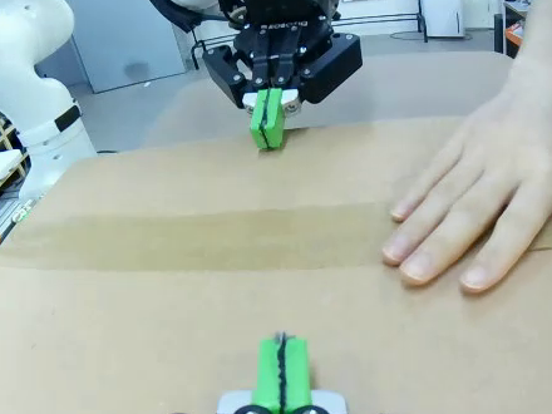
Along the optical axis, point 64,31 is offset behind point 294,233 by 18 in.
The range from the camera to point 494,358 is 5 in.
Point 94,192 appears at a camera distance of 12 in.
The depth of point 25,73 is 23 in.
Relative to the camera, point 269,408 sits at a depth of 4 in.
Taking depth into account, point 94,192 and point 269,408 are 9 in apart.
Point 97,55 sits 146 in from the camera.
